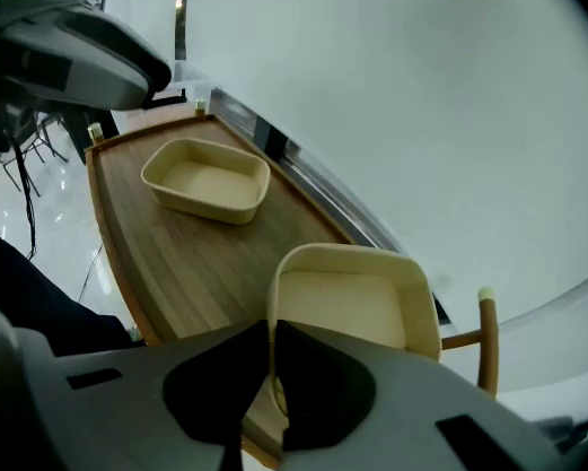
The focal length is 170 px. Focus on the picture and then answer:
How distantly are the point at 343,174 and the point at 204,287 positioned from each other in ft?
1.29

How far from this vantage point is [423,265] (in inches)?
14.51

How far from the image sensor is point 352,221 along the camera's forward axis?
26.29 inches

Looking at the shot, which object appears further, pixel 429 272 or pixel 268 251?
pixel 429 272

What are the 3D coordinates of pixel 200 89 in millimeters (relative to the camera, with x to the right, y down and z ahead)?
(-340, -564, 473)

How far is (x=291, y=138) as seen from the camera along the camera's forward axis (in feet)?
1.51

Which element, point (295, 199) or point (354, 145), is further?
point (354, 145)

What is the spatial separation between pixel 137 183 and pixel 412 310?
0.40 meters

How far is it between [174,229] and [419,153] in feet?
1.43

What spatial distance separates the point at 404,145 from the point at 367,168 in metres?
0.10

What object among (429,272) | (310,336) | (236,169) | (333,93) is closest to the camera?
(310,336)

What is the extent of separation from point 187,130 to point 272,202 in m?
0.25

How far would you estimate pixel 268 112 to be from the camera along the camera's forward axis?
0.46m

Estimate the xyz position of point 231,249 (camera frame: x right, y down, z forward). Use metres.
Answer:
(-0.079, 0.017, 0.208)

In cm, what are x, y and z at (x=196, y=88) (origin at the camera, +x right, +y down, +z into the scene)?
(-34.7, -55.9, 45.9)

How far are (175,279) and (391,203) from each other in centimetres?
42.8

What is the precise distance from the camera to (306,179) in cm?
70.5

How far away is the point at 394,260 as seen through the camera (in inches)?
6.07

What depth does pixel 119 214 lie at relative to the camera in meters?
0.16

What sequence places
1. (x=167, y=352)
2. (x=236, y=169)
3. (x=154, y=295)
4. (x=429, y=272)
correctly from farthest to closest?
(x=429, y=272) > (x=236, y=169) > (x=154, y=295) > (x=167, y=352)

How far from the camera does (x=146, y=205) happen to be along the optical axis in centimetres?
18.3

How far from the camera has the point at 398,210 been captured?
1.182 feet

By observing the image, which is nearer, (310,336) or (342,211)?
(310,336)
